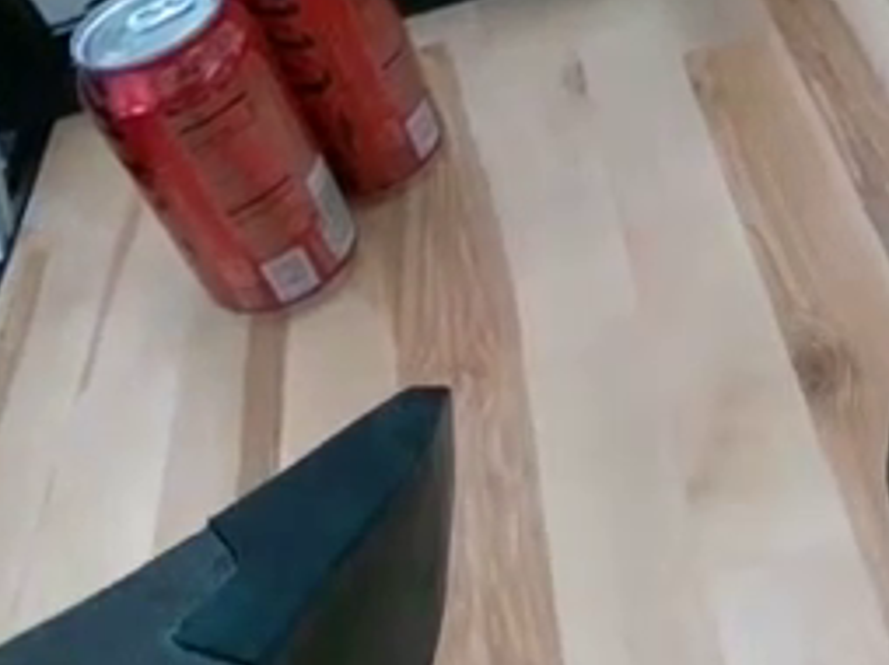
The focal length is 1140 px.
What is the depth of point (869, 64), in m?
0.47
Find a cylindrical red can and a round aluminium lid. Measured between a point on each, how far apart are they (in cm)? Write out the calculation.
Cylindrical red can: pixel (183, 96), depth ≈ 37.5 cm
Round aluminium lid: pixel (162, 8), depth ≈ 38.9 cm
Gap in the image plane ≈ 3.4 cm
Depth gap = 38.9 - 37.5 = 1.4 cm
Total distance = √(gap in the image plane² + depth gap²) = √(3.4² + 1.4²) = 3.7 cm
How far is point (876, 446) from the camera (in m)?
0.34
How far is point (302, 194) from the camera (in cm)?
42.4
